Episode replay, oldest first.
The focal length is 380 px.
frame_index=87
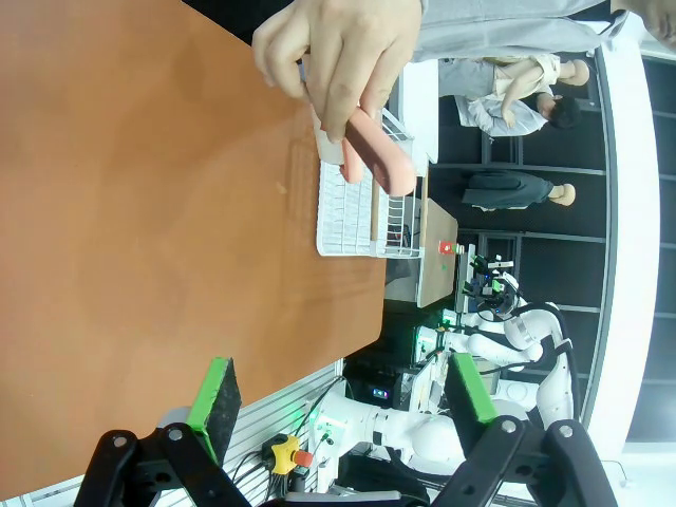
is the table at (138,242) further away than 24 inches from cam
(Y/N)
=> N.
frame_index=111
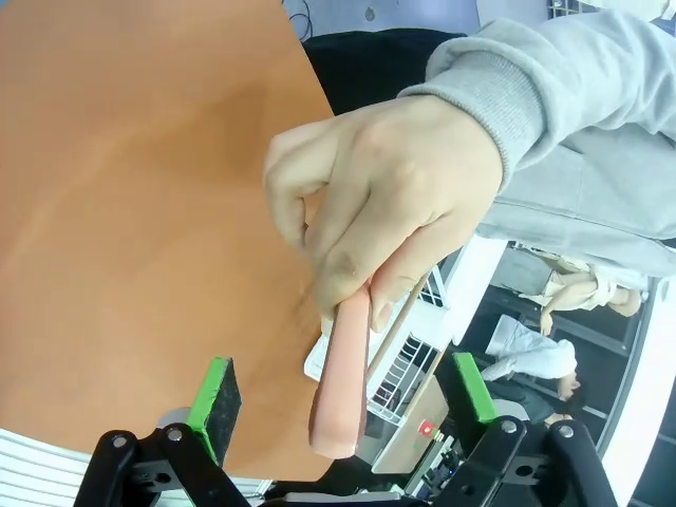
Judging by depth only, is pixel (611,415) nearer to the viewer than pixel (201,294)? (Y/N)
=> N.
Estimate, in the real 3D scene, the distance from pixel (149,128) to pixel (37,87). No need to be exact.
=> 5 inches.
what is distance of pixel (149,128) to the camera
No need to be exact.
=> 13 inches.
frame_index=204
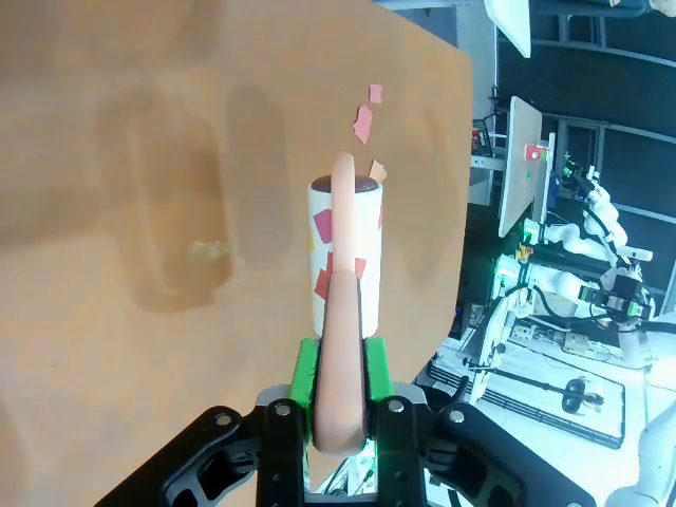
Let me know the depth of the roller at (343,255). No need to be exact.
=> 7 inches.
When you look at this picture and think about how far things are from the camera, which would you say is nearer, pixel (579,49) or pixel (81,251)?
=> Pixel (81,251).
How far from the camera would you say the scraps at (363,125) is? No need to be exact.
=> 15 inches.
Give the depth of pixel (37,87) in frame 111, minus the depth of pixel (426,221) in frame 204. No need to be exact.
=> -14 inches.
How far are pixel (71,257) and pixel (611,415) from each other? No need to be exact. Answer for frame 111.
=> 201 inches.
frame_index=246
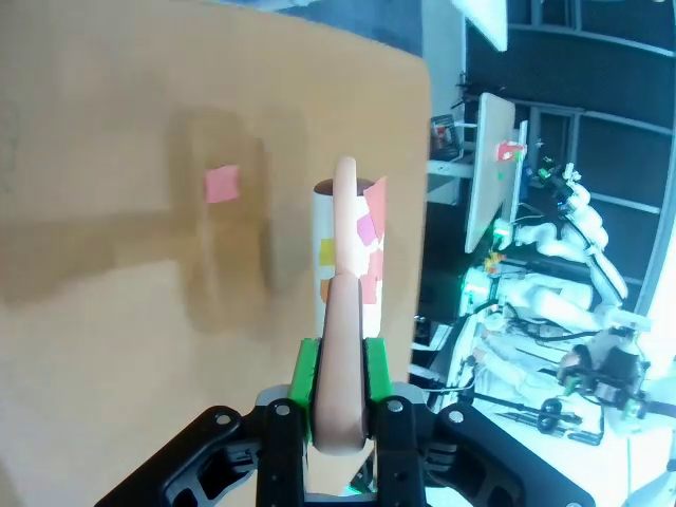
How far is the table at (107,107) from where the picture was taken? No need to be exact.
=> 5 inches.
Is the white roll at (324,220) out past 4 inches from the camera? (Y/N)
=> Y.
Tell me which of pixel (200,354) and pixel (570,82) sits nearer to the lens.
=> Pixel (200,354).
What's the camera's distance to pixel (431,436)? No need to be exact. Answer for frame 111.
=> 90 inches.
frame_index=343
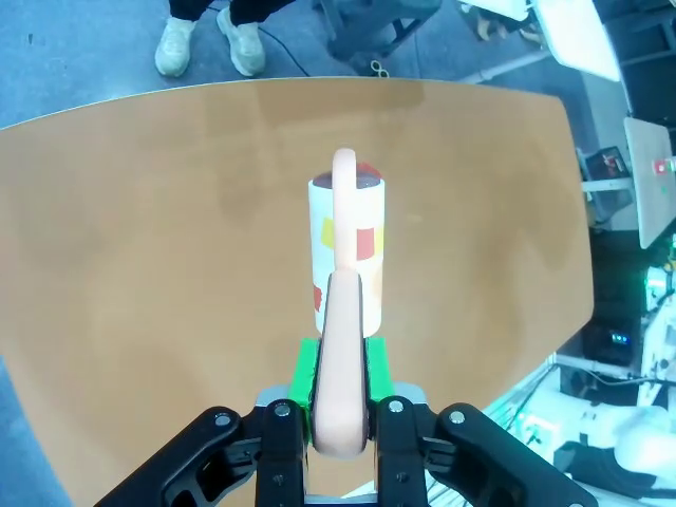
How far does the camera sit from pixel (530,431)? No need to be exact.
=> 33 inches.
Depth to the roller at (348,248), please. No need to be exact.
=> 7 inches.
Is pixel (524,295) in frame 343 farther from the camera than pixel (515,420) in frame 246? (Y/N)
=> N.
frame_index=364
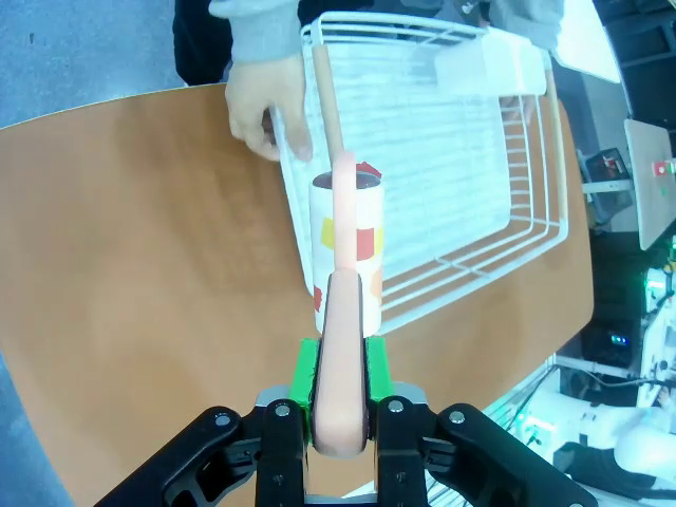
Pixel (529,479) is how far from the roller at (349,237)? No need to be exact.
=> 5 inches.
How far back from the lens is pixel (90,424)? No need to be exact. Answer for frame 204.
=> 8 inches.
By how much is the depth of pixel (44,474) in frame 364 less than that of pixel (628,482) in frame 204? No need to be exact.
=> 56 inches.
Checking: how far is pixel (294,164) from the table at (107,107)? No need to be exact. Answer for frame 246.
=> 6 inches.
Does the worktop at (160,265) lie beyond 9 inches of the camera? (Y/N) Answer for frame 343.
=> Y.
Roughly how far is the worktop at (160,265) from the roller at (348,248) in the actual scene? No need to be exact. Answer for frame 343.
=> 11 inches.
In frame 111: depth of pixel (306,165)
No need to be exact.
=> 8 inches.
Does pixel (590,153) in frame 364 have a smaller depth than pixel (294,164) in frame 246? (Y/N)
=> N.
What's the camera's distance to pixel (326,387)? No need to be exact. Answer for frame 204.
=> 5 inches.
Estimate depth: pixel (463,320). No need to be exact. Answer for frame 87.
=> 111 inches.
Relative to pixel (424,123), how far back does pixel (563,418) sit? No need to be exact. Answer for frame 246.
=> 36 inches.
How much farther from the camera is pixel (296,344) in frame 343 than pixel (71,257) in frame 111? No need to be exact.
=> 6 inches.
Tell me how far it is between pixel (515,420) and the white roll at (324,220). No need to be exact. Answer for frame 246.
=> 147 inches.
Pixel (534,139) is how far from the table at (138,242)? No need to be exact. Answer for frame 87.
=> 198 inches.
